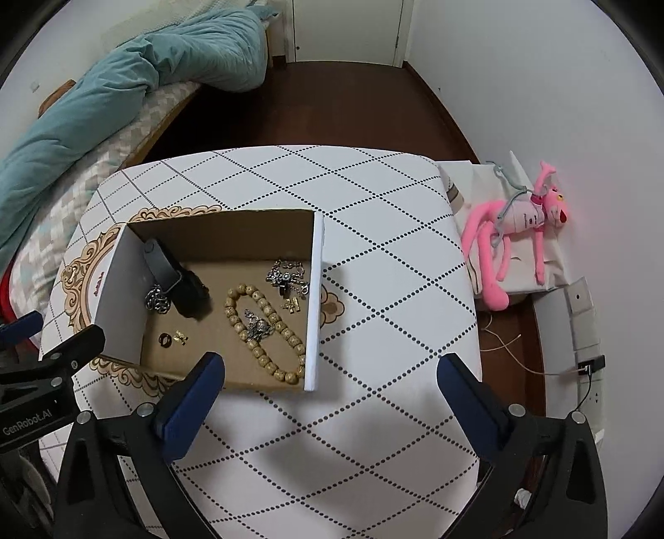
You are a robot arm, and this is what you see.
Q1. What's the distance to the silver charm near [255, 326] from the camera position? Reply in plain English.
A1. 20.8cm.

Q2. Taking depth into account, what's the distance between the silver charm near [255, 326] and point [150, 283]? Reply in plain English.
A2. Around 12.5cm.

Q3. Say how far point [418, 90] is from point [384, 197]. Reply in plain English.
A3. About 170.3cm, straight-line.

Q4. In terms of depth, which comes first from the camera: point [384, 197] or point [354, 84]? Reply in plain English.
A4. Point [384, 197], it seems.

